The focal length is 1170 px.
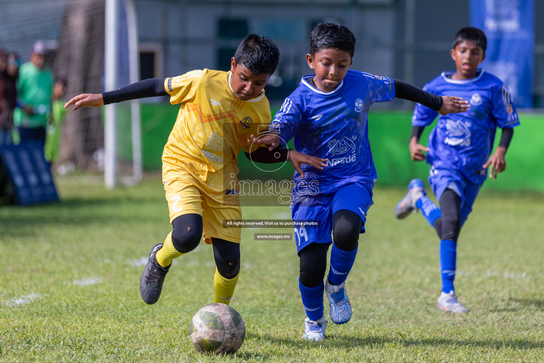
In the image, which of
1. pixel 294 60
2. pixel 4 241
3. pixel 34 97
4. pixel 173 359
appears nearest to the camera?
pixel 173 359

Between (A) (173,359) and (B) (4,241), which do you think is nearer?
(A) (173,359)

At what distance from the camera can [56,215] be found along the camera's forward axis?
53.8ft

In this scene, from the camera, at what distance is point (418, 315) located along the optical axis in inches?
331

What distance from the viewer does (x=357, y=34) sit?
86.4 feet

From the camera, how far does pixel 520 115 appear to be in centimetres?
2367

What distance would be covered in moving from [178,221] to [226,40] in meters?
19.7

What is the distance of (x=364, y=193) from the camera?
7012mm

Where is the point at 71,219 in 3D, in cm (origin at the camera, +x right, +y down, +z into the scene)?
(-271, 51, 1584)

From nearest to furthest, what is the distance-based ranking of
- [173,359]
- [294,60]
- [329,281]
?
[173,359] → [329,281] → [294,60]

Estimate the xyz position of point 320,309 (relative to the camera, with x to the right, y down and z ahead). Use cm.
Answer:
(30, 78, 719)

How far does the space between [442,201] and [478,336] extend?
2.16 metres

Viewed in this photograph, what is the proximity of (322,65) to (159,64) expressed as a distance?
19.7m

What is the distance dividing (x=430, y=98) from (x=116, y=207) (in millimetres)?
11340

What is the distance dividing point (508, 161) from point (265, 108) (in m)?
17.0

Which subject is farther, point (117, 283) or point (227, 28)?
point (227, 28)

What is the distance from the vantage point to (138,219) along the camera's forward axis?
16235mm

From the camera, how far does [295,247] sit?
45.1ft

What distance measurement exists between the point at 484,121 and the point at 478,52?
0.57 m

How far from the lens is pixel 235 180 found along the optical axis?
24.4 feet

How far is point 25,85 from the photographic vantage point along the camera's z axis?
64.2ft

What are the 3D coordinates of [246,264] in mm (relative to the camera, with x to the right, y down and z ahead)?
(-253, 824, 11625)

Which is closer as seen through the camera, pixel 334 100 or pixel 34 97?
pixel 334 100
